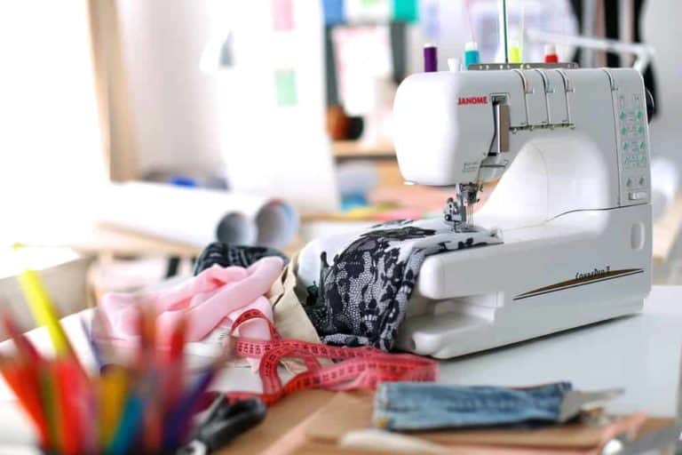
the yellow pencil @ column 43, row 308 observed depth = 3.9 feet.
the denim fabric piece observed depth = 4.4 feet.
the sewing machine observed depth = 5.8 feet.
point column 558, row 163 observed depth = 5.7 feet.
the red measuring tape observed depth = 4.8 feet.
point column 638, row 290 observed depth = 5.7 feet.
dist point column 431, row 261 to the folded fabric pile @ column 373, row 276 = 0.2 feet.
spatial distance the yellow pencil @ column 43, row 308 to the sewing machine @ column 530, row 203 = 2.5 feet.
